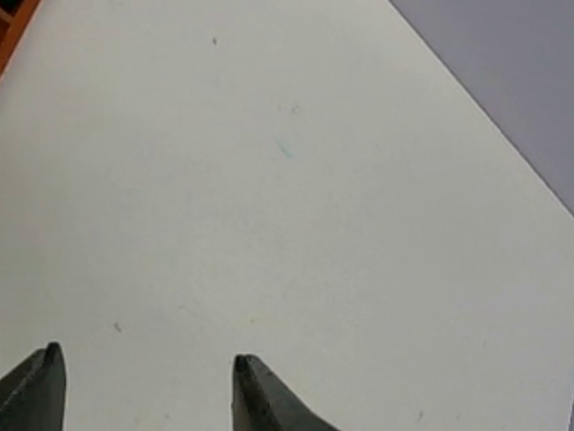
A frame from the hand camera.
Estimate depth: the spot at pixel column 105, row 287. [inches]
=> 15.4 inches.
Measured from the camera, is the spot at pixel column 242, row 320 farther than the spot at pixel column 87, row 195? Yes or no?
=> Yes.
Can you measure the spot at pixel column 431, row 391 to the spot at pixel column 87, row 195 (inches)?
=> 14.6 inches.
